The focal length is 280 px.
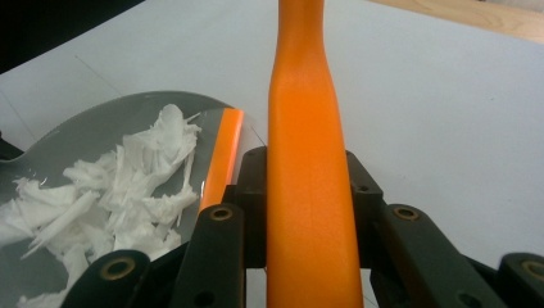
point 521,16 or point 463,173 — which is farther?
point 521,16

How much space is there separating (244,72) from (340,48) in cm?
11.0

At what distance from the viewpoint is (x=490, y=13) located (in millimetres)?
335

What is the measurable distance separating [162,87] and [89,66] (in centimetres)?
12.3

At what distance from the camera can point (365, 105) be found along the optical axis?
25.4 centimetres

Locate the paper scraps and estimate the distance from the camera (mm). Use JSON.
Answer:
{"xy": [121, 193], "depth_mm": 220}

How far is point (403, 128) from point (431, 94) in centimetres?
5.1

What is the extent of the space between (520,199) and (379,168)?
0.091 meters

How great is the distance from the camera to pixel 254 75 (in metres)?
0.299

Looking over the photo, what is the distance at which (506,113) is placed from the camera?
0.228 meters

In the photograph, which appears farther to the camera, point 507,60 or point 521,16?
point 521,16

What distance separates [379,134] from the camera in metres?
0.235

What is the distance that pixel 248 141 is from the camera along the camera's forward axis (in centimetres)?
24.7

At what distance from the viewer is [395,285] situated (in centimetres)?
6.4

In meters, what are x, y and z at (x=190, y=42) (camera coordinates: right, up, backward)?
(-0.102, 0.139, -0.350)

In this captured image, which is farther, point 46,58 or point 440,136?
point 46,58

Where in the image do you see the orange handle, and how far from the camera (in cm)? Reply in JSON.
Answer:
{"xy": [308, 179], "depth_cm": 7.7}

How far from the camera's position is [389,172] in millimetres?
212

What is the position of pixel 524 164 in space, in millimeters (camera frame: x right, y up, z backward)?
(183, -8, -200)
